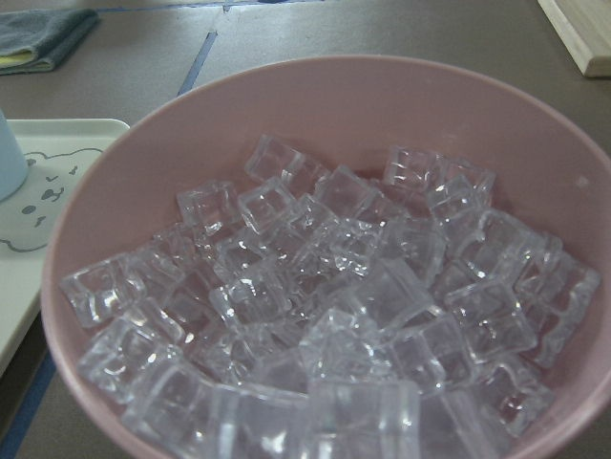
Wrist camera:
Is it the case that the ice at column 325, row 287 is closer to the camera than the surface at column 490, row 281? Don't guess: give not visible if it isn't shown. no
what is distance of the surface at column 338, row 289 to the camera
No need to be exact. 190 mm
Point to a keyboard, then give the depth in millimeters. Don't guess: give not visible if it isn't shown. not visible
